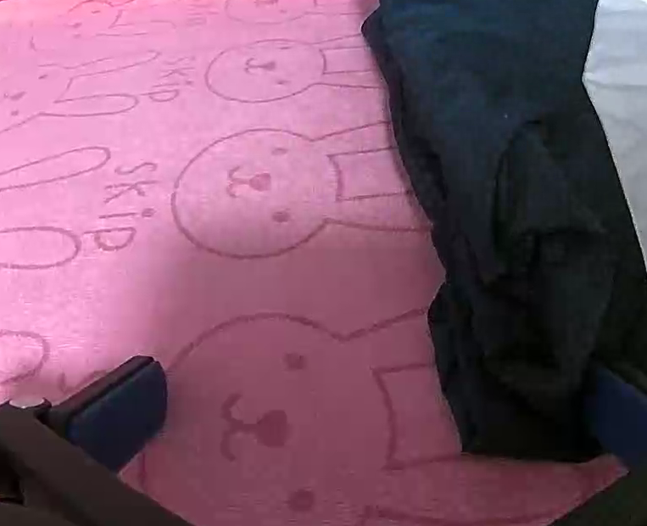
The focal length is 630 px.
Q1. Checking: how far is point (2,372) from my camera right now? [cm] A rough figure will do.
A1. 17 cm

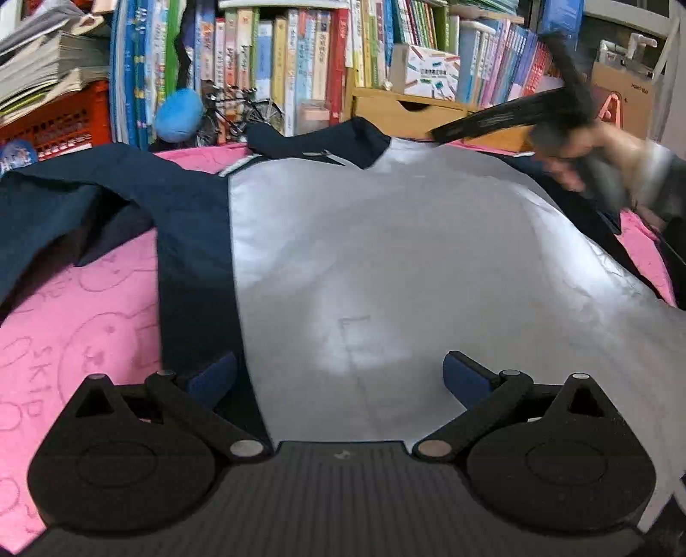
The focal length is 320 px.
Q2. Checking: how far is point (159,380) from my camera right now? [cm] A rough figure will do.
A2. 8 cm

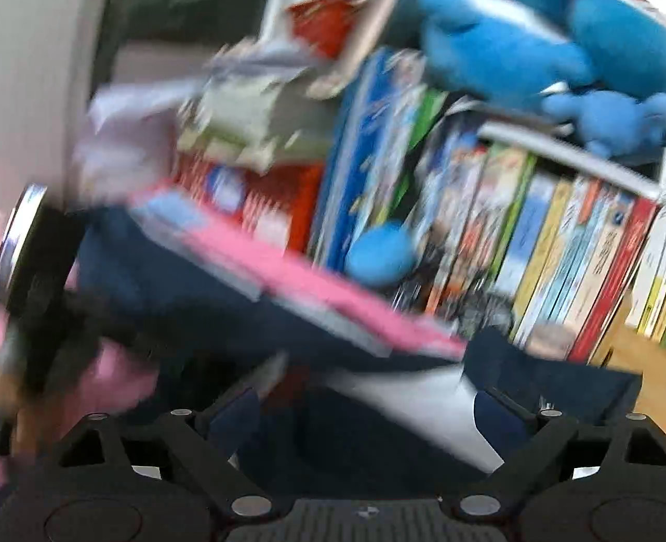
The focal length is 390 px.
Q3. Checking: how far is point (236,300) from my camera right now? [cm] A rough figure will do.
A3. 41 cm

